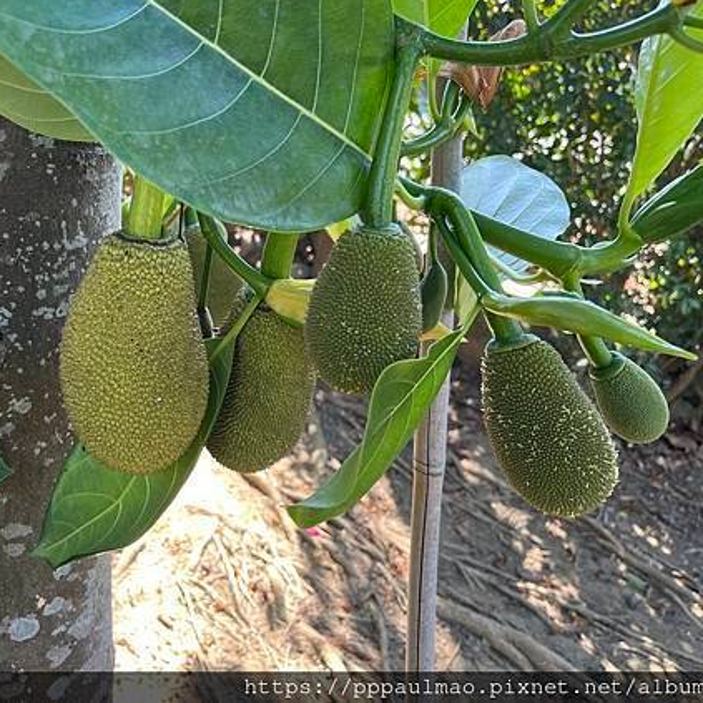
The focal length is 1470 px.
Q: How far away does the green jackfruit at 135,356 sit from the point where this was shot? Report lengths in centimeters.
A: 73.3 centimeters
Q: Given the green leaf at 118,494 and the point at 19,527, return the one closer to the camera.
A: the green leaf at 118,494
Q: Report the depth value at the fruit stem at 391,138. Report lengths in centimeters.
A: 67.4 centimeters
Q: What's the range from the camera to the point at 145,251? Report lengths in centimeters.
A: 73.8 centimeters
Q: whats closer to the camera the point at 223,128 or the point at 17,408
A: the point at 223,128
